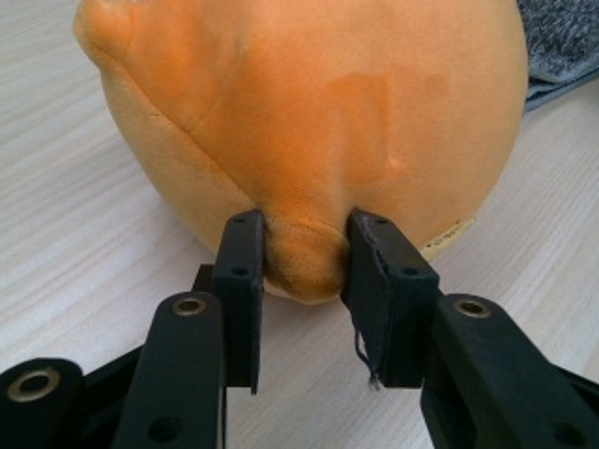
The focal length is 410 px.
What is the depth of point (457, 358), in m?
0.062
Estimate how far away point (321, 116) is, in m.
0.092
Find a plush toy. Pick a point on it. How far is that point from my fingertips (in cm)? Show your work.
Where the fingertips would meet: at (308, 247), depth ≈ 11.2 cm
Plush toy: at (315, 141), depth ≈ 9.3 cm
Ahead = object depth - fingertip depth = 9.3 - 11.2 = -1.9 cm
Right of the fingertips ≈ 0.0 cm
Down from the fingertips ≈ -2.5 cm
Distance = √(ahead² + right² + down²) = √((-1.9)² + 0.0² + (-2.5)²) = 3.1 cm
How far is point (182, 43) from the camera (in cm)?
9.4
